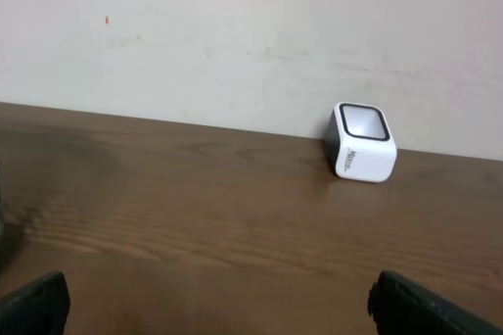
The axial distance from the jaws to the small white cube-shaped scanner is 37.3 cm.
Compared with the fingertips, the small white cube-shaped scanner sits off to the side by 21.7 cm to the right.
